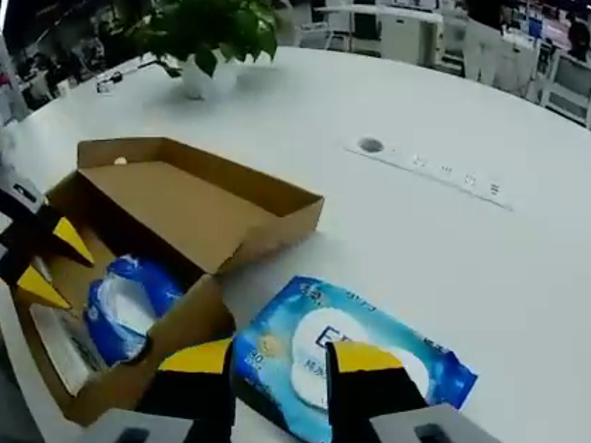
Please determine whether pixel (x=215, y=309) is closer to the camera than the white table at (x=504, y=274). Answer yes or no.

yes

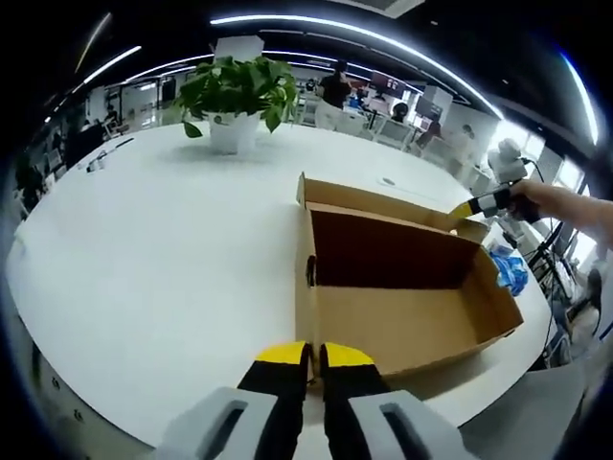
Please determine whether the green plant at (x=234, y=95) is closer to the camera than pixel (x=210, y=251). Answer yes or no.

no

